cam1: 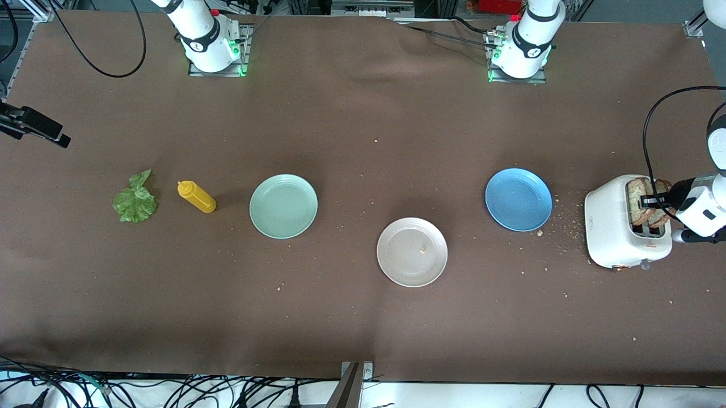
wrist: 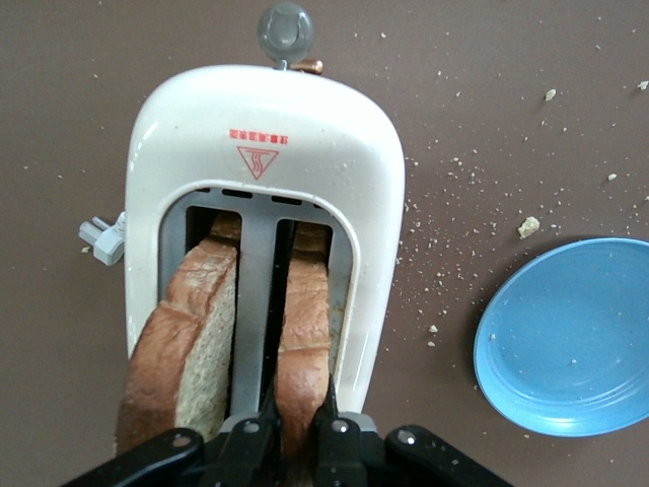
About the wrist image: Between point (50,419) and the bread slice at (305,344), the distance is 42.7 centimeters.
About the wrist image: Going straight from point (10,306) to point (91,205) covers 14.1 centimeters.
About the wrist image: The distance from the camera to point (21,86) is 31.0 centimeters.
